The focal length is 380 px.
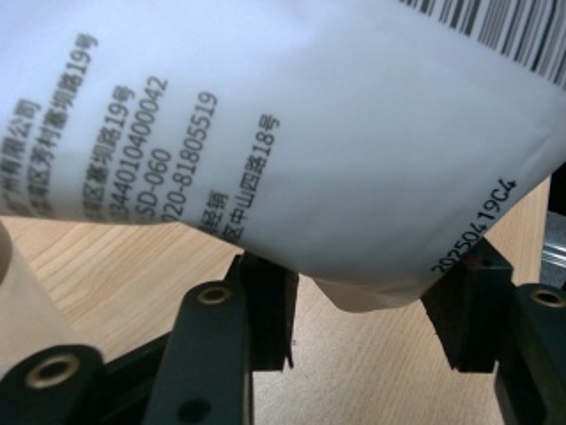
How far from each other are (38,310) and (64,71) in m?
0.085

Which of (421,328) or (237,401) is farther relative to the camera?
(421,328)

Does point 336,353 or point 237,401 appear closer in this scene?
point 237,401

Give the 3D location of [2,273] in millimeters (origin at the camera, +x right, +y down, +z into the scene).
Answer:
(-67, 15, 97)

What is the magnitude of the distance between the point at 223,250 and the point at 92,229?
0.276ft

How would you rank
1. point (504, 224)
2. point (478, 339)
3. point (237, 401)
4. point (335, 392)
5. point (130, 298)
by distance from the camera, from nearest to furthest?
point (237, 401)
point (478, 339)
point (335, 392)
point (130, 298)
point (504, 224)

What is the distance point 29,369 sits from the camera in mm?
59

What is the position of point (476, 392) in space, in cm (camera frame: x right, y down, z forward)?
(7.3, 6.8, 13.8)

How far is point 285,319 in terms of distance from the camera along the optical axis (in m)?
0.078

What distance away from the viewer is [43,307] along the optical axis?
0.116m

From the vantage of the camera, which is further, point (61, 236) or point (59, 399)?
point (61, 236)

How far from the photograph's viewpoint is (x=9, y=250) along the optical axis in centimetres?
10.5

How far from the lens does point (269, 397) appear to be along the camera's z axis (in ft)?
0.478

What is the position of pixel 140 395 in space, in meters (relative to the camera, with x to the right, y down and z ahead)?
(-0.023, 0.030, 0.065)

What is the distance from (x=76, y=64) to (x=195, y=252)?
16.9 centimetres

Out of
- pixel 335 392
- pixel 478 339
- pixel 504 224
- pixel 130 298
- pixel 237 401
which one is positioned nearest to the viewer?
pixel 237 401

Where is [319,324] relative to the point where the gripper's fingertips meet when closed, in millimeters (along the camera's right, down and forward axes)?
(-5, 43, 59)

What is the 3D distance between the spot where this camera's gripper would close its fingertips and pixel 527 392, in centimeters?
5.8

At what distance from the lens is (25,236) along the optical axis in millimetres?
235

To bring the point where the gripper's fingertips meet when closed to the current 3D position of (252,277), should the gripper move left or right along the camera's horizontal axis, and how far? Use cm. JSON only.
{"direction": "left", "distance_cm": 2.7}

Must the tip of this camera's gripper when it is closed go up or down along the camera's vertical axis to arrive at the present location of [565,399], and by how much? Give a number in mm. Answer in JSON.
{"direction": "down", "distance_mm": 18}

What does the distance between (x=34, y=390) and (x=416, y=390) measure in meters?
0.129

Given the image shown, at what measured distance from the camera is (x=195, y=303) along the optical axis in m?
0.068

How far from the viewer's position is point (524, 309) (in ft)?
0.205

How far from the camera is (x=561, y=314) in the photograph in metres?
0.060

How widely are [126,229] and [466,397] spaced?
19.7 cm
